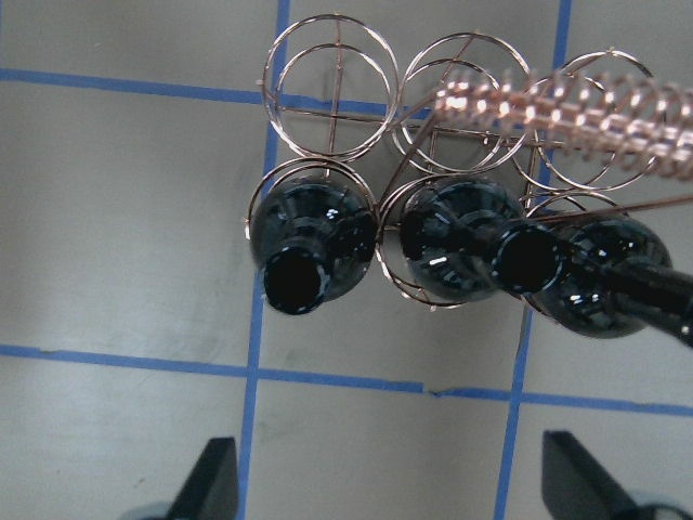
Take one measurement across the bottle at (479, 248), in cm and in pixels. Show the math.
Actual size ≈ 6.5 cm
Opposite edges: (470, 179), (486, 297)
Size in the image = √((486 − 470)² + (297 − 179)²) = 119 px
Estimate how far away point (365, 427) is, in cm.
45.3
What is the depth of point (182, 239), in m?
0.436
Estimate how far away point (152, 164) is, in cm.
42.9
